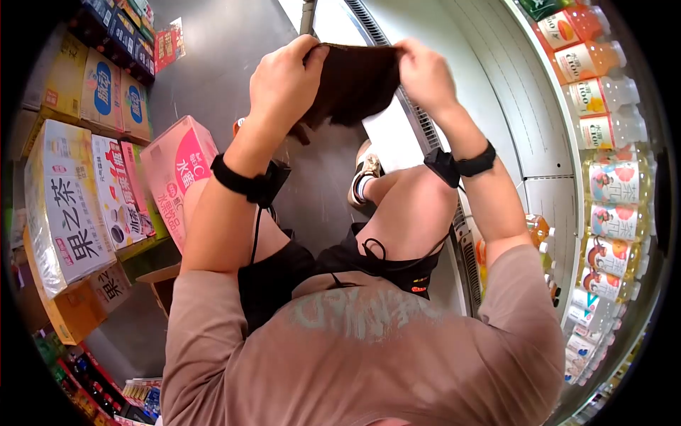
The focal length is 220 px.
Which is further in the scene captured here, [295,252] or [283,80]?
[295,252]

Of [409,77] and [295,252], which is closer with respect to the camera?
[409,77]

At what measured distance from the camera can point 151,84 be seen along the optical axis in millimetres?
653

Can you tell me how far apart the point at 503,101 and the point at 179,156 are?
1.186 meters

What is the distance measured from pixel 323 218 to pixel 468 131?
70.3 centimetres

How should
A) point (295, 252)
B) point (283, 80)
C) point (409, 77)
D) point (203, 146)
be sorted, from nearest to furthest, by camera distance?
point (283, 80) → point (409, 77) → point (295, 252) → point (203, 146)

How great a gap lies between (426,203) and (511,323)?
0.864 feet

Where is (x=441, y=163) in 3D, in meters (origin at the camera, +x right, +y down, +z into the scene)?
(0.154, -0.059, 0.298)

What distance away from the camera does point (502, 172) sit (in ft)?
0.791

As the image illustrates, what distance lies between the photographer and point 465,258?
57.9 centimetres

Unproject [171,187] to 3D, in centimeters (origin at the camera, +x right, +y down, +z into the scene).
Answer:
(-53.5, -5.0, 54.7)

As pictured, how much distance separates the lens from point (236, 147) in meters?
0.220

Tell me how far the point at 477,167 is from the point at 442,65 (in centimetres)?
14.4

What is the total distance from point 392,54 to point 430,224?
1.013 feet

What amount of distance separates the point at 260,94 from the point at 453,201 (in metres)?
0.383

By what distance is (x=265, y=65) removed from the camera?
20.0 centimetres

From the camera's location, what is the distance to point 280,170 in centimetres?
30.1

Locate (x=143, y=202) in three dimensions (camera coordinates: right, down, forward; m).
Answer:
(-0.659, -0.003, 0.518)

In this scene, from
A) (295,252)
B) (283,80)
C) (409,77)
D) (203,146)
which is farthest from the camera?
(203,146)

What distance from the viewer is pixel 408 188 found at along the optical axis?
16.73 inches

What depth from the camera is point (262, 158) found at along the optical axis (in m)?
0.228

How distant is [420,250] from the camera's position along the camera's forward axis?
16.20 inches

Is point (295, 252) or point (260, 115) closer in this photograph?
point (260, 115)
